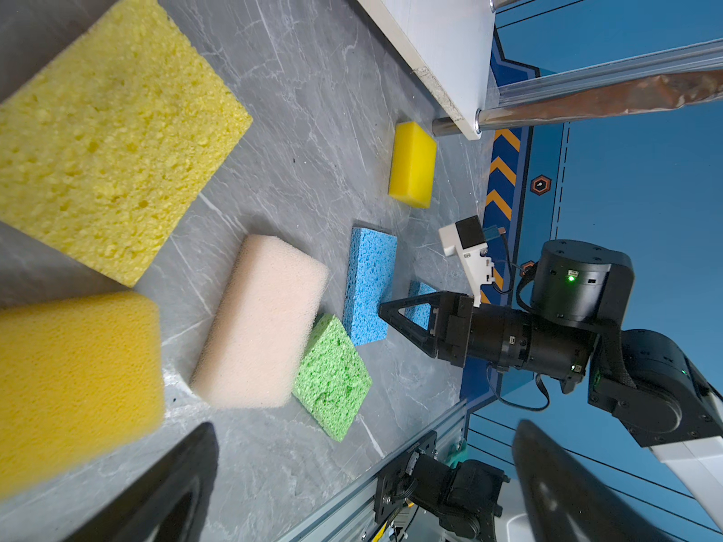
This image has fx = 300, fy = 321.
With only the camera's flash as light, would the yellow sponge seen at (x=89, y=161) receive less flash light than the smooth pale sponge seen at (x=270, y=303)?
no
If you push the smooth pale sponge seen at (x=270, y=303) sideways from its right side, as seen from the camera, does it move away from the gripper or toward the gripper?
away from the gripper
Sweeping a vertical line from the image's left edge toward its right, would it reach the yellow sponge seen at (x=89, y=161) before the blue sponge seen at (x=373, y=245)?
yes
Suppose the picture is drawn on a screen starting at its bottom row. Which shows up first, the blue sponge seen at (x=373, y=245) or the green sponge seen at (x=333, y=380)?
the green sponge
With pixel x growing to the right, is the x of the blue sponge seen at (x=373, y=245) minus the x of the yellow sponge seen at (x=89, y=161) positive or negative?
positive
